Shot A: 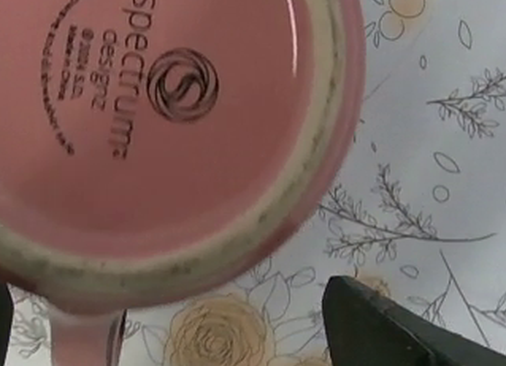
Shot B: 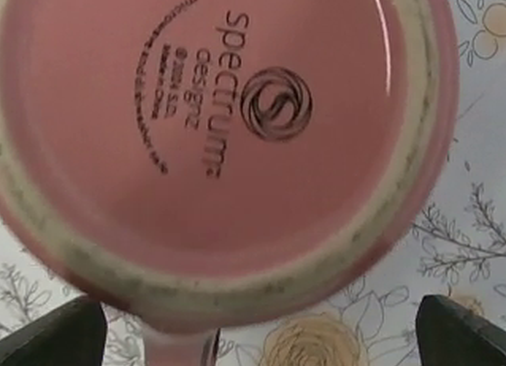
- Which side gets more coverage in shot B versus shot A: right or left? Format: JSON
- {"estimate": "left"}
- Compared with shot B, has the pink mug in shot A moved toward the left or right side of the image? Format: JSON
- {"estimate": "left"}
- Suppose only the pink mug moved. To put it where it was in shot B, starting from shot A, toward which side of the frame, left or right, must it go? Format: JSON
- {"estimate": "right"}
